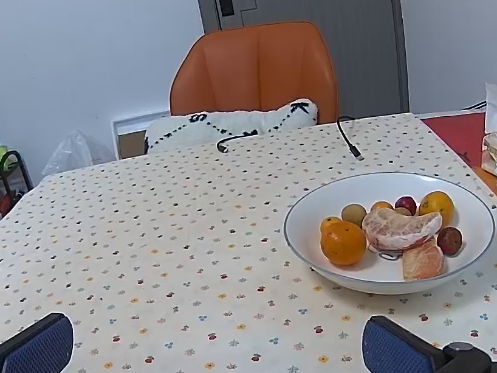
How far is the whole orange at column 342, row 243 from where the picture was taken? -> Depth: 40.3 centimetres.
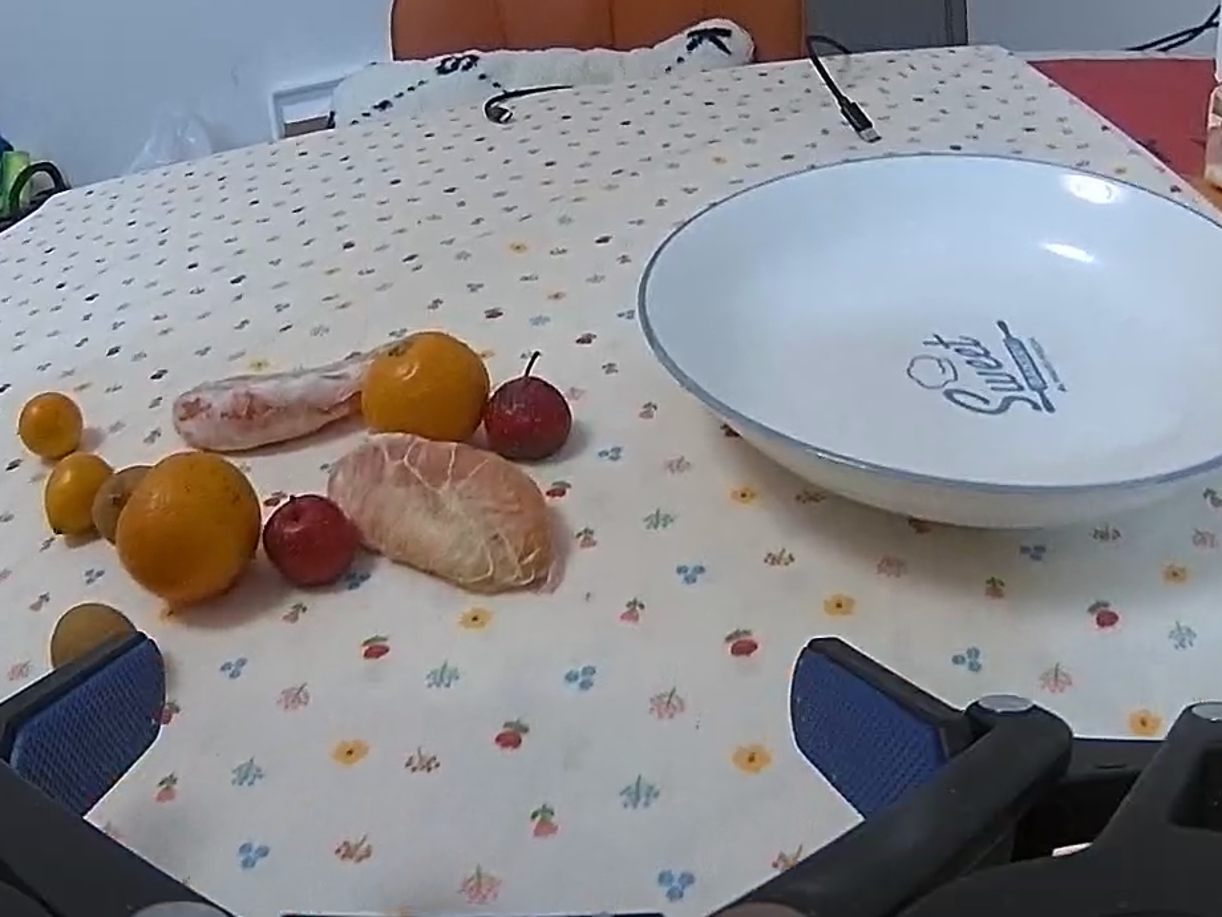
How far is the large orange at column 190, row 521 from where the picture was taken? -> Depth: 25.4 centimetres.
